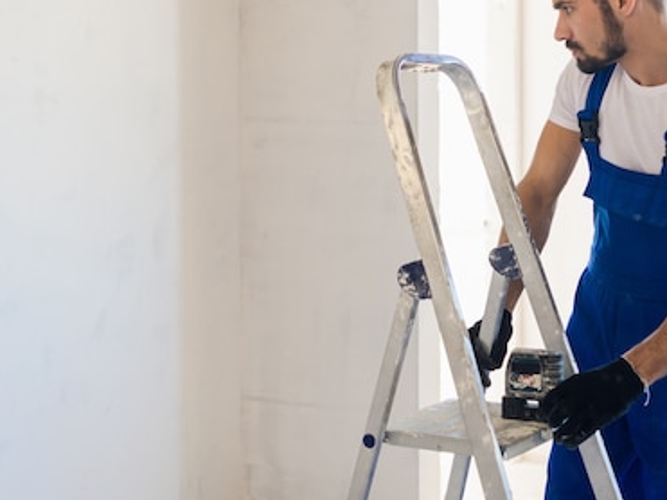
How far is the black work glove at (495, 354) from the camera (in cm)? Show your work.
Opposite edges: (507, 310), (484, 388)
Real size ≈ 13.1 cm
Size in the image = √((507 - 484)² + (388 - 310)²) = 81 px
Focal length ≈ 1110 px
Distance = focal length · real size / size in the image = 1110 · 13.1 / 81 = 179.5 cm
